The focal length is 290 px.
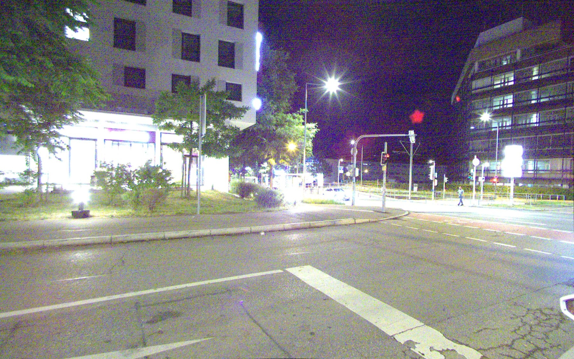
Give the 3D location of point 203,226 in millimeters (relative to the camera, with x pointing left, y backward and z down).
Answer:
(2211, -7587, 1105)

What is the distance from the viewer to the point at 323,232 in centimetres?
809

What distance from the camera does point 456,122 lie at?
69913 millimetres

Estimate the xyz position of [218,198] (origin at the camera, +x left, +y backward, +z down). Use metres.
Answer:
(3.52, -14.66, 0.79)

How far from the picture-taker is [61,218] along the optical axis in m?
7.41

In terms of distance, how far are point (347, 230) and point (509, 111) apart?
59477 millimetres

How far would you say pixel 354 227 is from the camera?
30.0 feet

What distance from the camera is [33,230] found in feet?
20.4

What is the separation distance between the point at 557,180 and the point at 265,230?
59.7 metres

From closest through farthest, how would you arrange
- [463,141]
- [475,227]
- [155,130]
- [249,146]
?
[475,227], [155,130], [249,146], [463,141]

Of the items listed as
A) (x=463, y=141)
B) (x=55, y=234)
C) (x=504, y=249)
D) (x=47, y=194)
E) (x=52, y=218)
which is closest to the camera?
(x=55, y=234)

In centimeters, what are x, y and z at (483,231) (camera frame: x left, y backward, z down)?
(-592, -897, 147)

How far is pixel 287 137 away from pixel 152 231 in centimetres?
2404

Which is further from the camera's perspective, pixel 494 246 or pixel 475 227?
pixel 475 227

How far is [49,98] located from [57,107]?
0.32 m

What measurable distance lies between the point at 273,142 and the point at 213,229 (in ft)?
74.8

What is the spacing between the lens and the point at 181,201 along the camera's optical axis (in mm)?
12164

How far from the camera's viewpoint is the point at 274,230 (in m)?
8.06

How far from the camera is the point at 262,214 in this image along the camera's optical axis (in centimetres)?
975

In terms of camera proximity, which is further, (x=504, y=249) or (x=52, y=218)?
(x=52, y=218)

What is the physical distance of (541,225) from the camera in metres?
11.0

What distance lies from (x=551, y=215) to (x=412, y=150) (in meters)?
24.7
